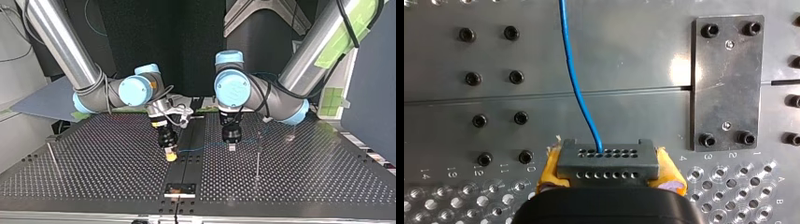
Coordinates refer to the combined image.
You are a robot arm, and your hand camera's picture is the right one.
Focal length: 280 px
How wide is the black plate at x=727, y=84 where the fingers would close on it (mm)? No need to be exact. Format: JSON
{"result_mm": 51}

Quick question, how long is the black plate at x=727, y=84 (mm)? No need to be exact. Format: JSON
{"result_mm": 99}

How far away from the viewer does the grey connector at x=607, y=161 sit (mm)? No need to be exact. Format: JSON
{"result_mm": 112}

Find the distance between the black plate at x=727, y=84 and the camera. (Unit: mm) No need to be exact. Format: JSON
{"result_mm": 210}

